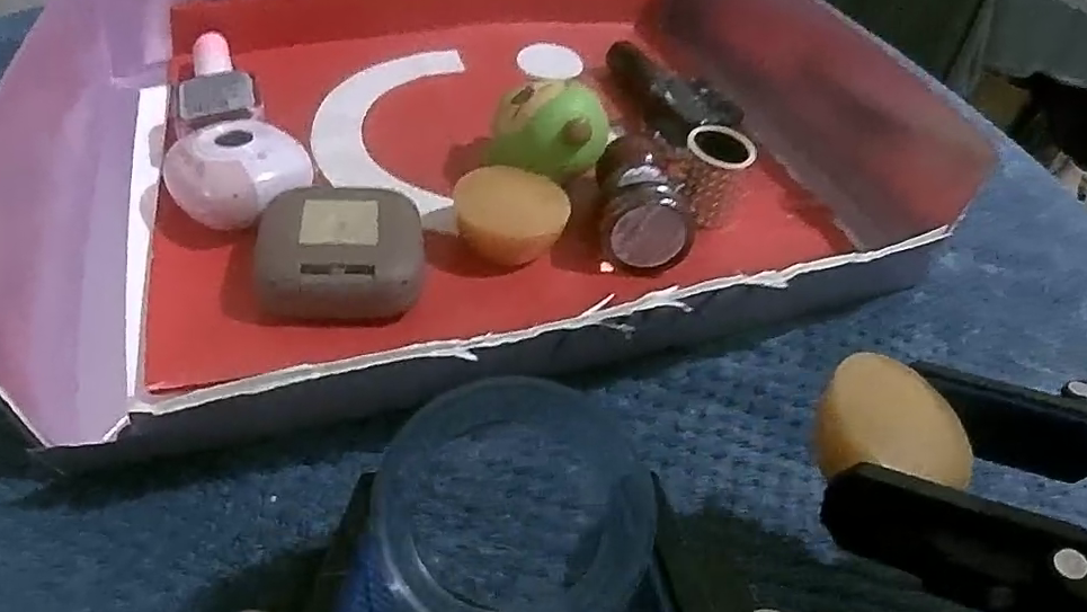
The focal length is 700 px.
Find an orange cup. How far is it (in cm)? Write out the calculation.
Position in the image: (511, 213)
Opposite edges: (452, 200), (561, 234)
Size in pixels = √((561 − 452)² + (234 − 200)²) = 114 px
Real size ≈ 3.5 cm
Distance = focal length × real size / size in pixels = 700 × 3.5 / 114 = 21.5 cm
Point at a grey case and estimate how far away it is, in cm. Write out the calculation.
Position in the image: (337, 258)
Opposite edges: (252, 251), (423, 257)
Size in pixels = √((423 − 252)² + (257 − 251)²) = 171 px
Real size ≈ 4.8 cm
Distance = focal length × real size / size in pixels = 700 × 4.8 / 171 = 19.6 cm
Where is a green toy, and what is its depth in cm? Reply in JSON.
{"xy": [551, 129], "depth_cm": 22.2}
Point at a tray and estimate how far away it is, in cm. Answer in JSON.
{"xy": [5, 185], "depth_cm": 14.5}
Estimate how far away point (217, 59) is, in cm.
26.2
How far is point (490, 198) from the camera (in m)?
0.215
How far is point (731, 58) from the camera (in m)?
0.328
